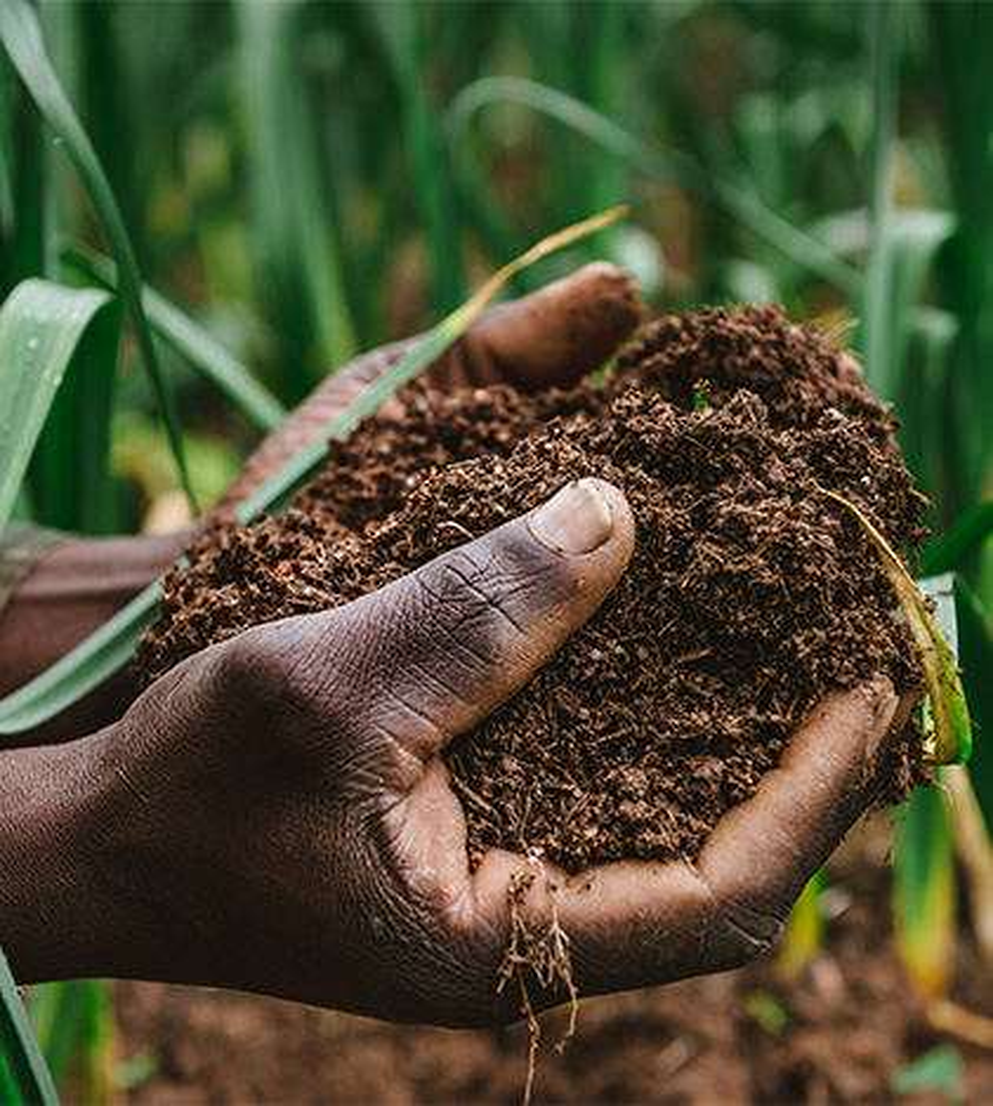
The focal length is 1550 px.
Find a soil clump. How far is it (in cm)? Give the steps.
Location: (675, 609)
Edge pixels: (166, 609), (923, 531)
Apparent size = sqrt((923 - 166)^2 + (609 - 531)^2) = 761 px
Physical size ≈ 16.0 cm
Depth = focal length * physical size / apparent size = 1550 * 16.0 / 761 = 32.6 cm
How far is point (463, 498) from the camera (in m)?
0.333
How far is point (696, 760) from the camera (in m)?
0.319
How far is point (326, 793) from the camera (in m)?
0.309
